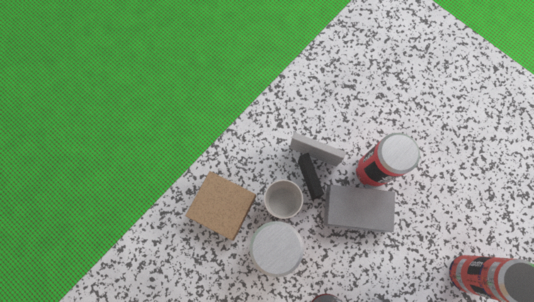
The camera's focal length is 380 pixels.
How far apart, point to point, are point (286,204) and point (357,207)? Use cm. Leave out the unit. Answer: 10.6
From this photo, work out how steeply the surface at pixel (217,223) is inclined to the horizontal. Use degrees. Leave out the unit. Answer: 0
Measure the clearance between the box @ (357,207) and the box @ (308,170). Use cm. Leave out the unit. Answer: 0.8
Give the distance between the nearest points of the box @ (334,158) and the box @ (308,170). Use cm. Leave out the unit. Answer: 0.7
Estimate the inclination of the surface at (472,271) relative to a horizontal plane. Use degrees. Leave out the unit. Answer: 90
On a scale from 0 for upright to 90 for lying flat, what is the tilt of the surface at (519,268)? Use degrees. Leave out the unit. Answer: 90
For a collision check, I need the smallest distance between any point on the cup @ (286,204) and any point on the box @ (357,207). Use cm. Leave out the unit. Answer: 3.9
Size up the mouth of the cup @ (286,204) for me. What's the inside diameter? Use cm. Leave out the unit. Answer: 5.2
